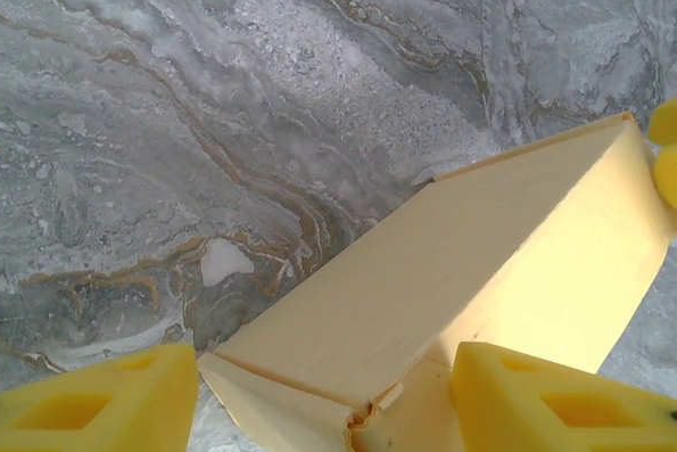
Q: left/right distance from the fingertips to the paper box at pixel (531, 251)
(A) right by 5 cm
(B) left by 5 cm
A: A
Q: In gripper-forward terms, how far away is the paper box from the tips?
(A) 2 cm
(B) 3 cm
A: B
Q: In the tool frame, what's the up-or-down component of the offset to the paper box from the tool axis (cm)? Roughly is fine.
A: Up by 1 cm.
